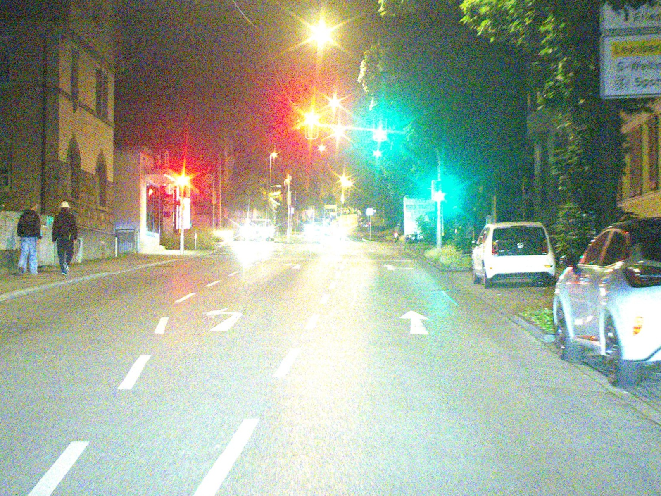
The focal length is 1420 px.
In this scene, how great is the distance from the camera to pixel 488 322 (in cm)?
2165

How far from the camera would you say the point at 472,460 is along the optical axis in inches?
362

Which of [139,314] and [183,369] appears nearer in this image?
[183,369]

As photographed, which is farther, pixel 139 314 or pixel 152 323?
pixel 139 314

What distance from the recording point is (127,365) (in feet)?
48.8

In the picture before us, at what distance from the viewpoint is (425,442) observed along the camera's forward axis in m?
9.86

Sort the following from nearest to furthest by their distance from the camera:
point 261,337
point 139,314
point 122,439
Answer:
point 122,439 → point 261,337 → point 139,314

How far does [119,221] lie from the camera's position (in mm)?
48560

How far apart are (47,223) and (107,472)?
25531 millimetres

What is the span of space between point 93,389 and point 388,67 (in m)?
36.5

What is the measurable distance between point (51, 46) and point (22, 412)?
3121 centimetres

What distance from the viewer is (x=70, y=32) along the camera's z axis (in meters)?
41.0

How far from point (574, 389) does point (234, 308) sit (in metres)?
11.6

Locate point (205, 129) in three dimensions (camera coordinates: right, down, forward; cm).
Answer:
(-580, -545, 6581)

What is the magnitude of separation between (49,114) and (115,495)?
1348 inches

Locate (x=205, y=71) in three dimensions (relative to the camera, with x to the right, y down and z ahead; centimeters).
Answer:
(-581, -813, 6571)

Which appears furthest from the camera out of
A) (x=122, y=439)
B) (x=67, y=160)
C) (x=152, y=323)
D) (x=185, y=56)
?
(x=185, y=56)

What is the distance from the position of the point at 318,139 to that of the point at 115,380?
4639 cm

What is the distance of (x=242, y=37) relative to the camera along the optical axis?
70.2 metres

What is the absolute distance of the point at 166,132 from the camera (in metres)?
65.8

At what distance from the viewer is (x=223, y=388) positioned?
12.9 m

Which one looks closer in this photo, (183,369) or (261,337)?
(183,369)

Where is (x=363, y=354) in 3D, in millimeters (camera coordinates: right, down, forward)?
(384, 1214, 16333)
